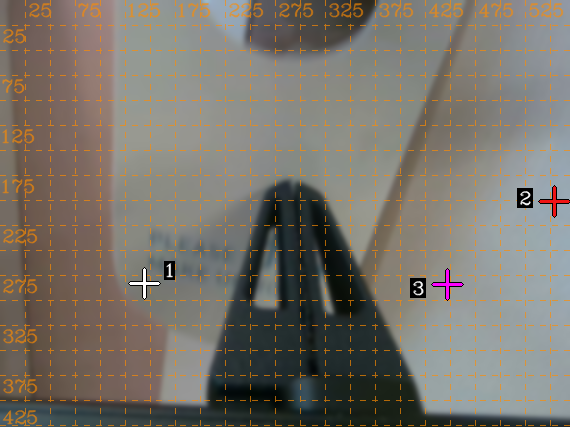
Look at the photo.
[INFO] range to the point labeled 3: 0.146 meters.
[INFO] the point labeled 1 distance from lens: 0.145 meters.
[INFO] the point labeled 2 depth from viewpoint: 0.124 meters.
